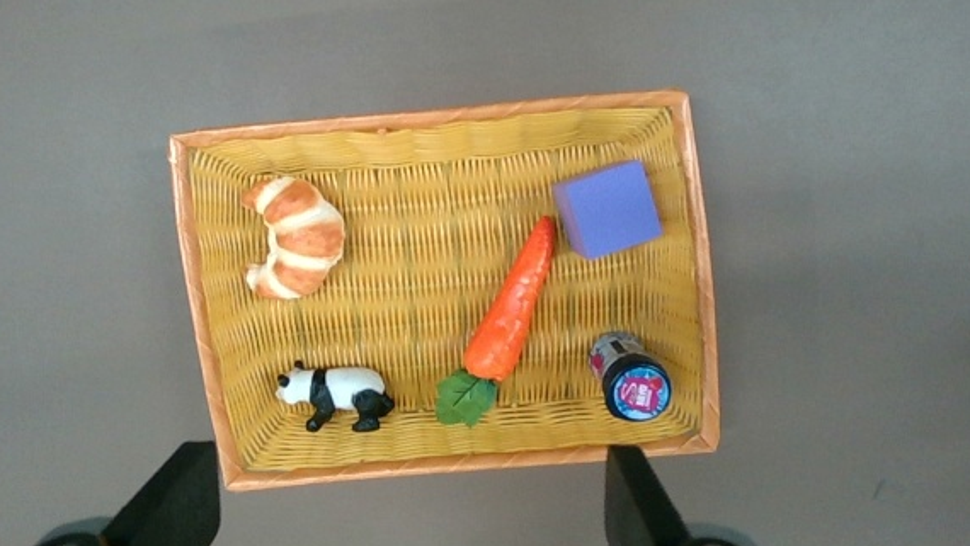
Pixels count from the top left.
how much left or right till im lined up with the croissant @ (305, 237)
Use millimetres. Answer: left: 105 millimetres
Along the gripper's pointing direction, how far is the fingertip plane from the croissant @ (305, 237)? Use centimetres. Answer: approx. 35.0 centimetres
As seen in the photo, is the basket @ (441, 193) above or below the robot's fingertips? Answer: above
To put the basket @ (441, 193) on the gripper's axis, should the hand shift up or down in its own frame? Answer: up
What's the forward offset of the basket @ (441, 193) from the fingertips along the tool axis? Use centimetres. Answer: approx. 40.0 centimetres
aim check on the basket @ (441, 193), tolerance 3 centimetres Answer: nope
